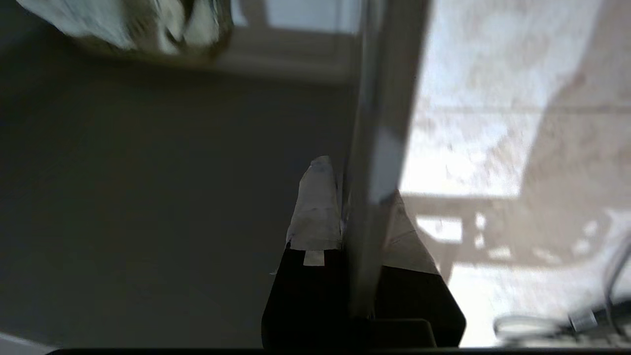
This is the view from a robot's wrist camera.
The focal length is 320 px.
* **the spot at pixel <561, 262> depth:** 18.9 inches
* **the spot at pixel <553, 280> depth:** 20.4 inches
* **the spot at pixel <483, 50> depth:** 11.6 inches
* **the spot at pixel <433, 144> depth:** 14.9 inches
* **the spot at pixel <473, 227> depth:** 18.4 inches
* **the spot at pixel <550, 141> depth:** 13.6 inches
